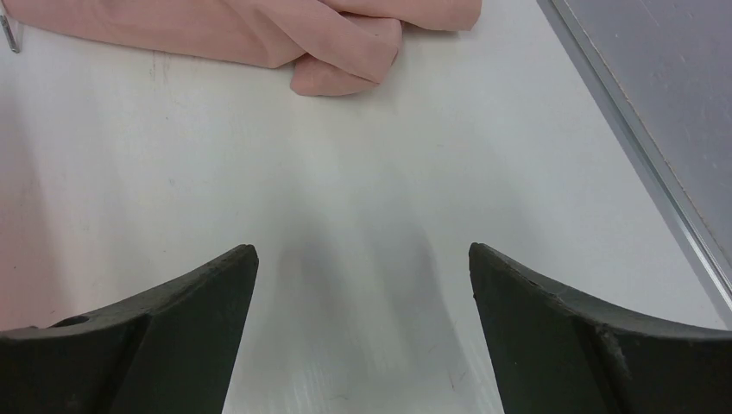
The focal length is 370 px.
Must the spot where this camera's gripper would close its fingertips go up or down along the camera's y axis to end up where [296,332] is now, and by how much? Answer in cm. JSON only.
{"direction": "down", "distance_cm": 4.1}

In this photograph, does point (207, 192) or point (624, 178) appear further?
point (624, 178)

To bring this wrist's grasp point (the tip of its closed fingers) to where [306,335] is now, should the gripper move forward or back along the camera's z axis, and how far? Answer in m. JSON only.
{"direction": "forward", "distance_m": 0.023}

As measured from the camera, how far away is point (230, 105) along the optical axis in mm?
210

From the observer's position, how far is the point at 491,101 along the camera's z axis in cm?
23.5

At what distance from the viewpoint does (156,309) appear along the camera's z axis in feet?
0.272

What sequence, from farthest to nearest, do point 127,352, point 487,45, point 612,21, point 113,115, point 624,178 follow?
point 612,21 > point 487,45 > point 624,178 > point 113,115 > point 127,352

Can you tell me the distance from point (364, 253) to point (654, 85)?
271 mm

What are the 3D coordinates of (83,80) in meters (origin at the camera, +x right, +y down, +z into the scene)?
(-0.155, -0.070, 0.203)

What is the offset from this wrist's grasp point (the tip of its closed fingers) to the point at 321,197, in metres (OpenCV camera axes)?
(-0.021, -0.023, 0.048)

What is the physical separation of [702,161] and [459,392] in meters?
0.253

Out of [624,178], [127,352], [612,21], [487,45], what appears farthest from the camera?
[612,21]

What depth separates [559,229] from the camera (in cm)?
20.9

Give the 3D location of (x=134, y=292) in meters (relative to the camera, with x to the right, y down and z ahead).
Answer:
(-0.105, 0.039, 0.169)

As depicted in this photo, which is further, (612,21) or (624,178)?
(612,21)

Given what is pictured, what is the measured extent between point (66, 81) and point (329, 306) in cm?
18.8

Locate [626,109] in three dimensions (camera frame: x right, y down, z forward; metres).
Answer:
(0.204, -0.077, 0.288)

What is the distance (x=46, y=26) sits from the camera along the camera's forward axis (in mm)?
204

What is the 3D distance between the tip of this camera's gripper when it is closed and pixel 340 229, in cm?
4.5

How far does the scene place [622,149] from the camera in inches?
9.31

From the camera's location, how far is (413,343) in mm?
177

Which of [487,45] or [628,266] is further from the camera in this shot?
[487,45]

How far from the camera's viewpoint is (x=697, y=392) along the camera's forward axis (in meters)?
0.051

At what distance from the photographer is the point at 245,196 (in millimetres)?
192

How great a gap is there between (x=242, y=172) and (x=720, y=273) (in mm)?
310

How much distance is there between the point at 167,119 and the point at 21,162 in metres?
0.071

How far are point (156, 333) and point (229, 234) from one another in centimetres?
10.9
